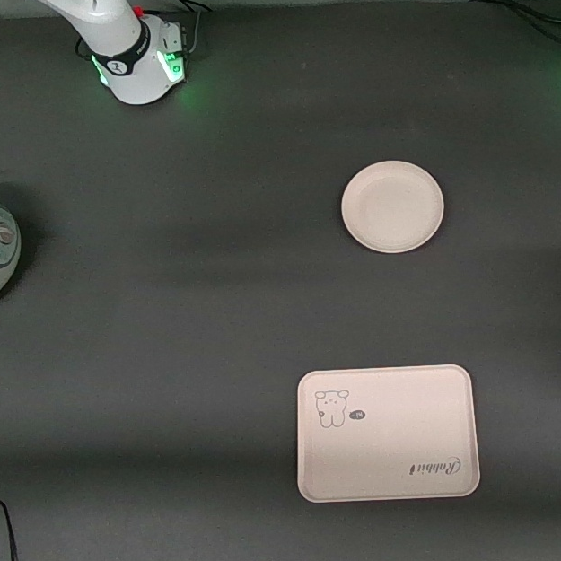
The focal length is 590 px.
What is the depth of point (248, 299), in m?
1.10
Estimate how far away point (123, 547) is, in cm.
95.9
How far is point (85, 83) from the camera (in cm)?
129.2
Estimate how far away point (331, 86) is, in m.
1.25
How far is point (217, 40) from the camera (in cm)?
131.9
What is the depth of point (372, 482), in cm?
97.8
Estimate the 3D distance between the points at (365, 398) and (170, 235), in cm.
50.2
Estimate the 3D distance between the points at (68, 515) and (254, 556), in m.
0.32
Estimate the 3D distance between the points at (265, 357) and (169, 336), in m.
0.19
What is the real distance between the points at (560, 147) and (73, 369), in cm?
103.1
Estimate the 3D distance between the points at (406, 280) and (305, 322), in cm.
20.4
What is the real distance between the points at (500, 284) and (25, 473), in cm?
90.3
